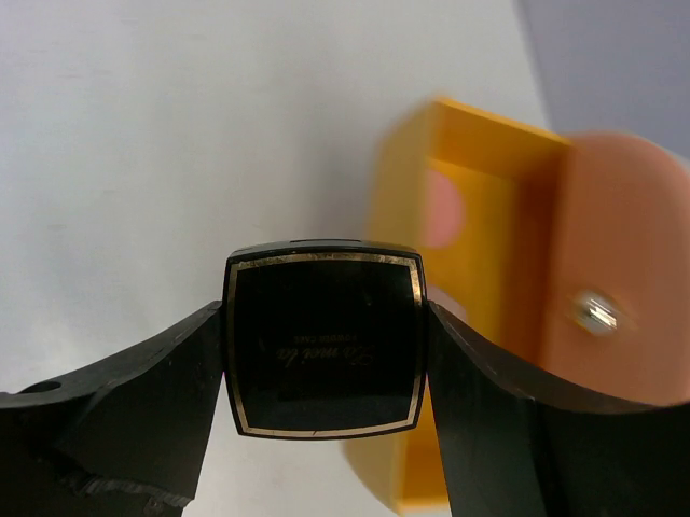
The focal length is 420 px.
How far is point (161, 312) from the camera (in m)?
0.334
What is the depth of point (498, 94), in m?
0.457
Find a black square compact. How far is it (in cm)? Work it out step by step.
Position in the image: (325, 320)
Endpoints: (223, 339), (424, 339)
Apparent size = 424 - 223 = 201 px
True size ≈ 6.5 cm
Depth = focal length × true size / apparent size = 420 × 6.5 / 201 = 13.6 cm
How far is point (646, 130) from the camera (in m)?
0.393
